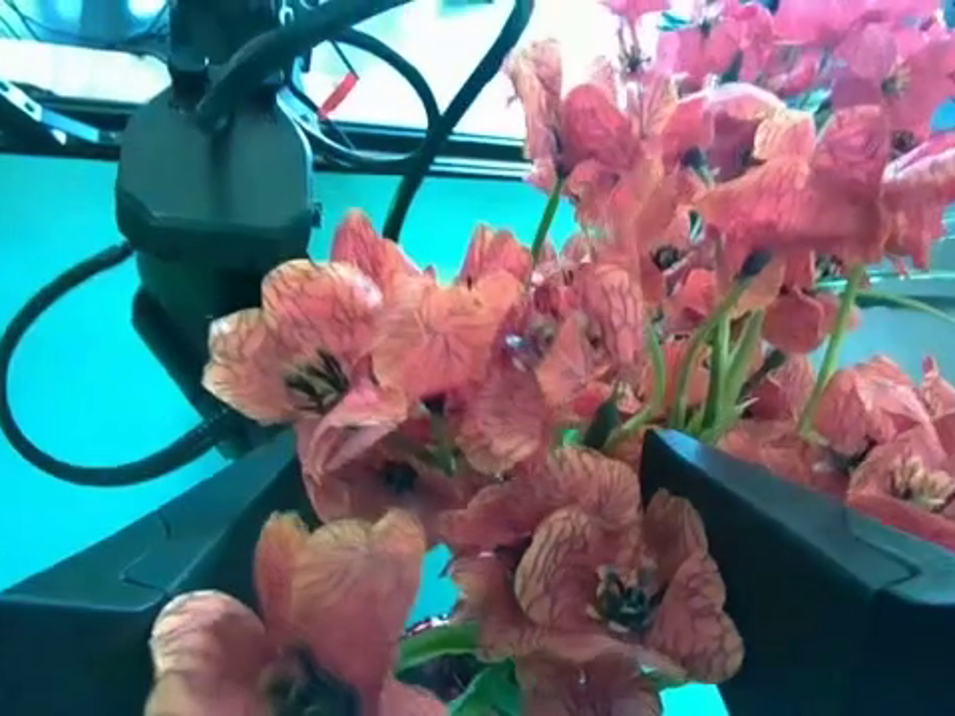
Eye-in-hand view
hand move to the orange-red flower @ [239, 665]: left 3.2 cm, down 0.1 cm, back 4.2 cm
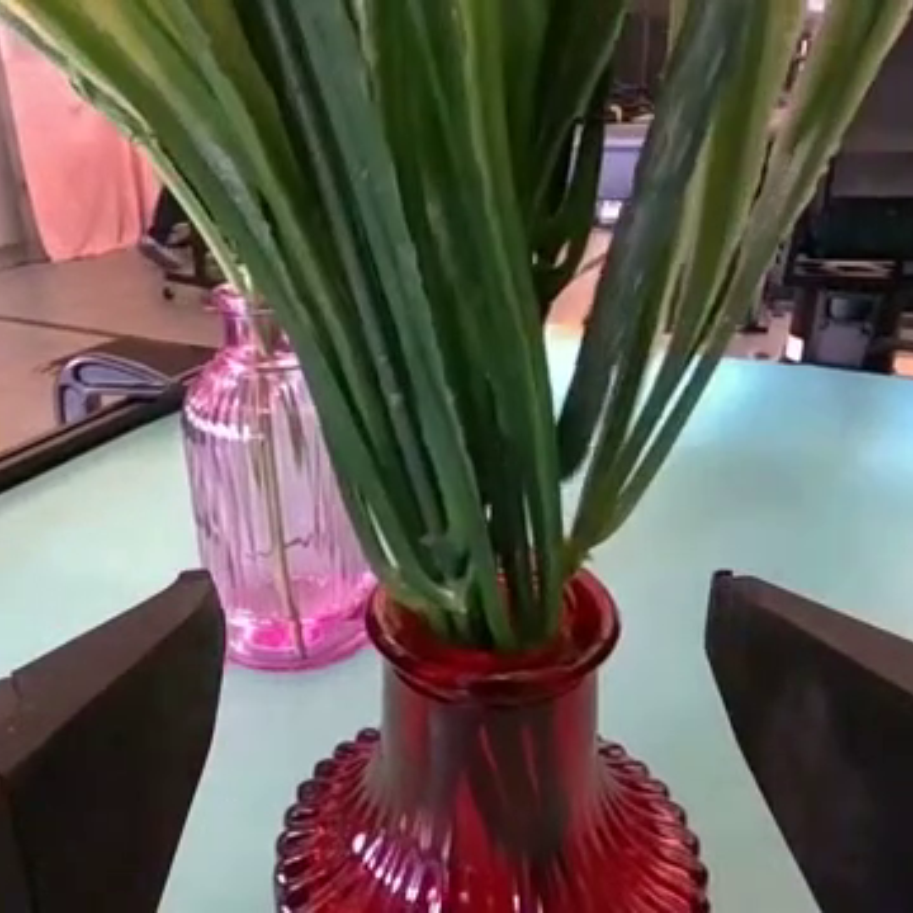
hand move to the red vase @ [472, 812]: left 0.1 cm, down 1.8 cm, back 1.7 cm
